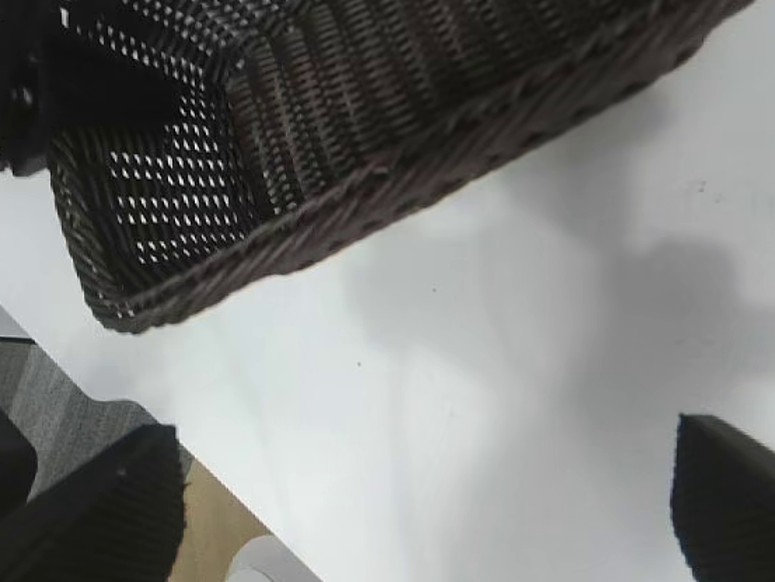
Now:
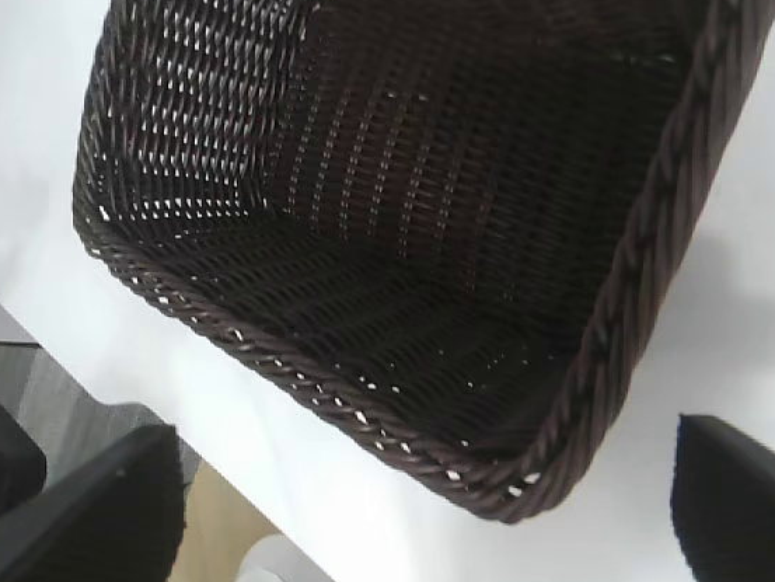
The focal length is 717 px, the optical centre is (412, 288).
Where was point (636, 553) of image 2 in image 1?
hidden
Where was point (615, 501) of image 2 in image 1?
hidden
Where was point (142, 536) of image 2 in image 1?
on the gripper
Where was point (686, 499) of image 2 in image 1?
on the gripper
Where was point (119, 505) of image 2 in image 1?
on the gripper
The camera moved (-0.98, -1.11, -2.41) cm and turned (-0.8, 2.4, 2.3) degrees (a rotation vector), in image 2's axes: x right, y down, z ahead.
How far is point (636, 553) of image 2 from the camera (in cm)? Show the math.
In image 1: hidden, so can't triangulate
Estimated depth ≈ 30.3 cm
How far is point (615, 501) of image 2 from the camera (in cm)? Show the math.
In image 1: hidden, so can't triangulate
Estimated depth ≈ 30.8 cm
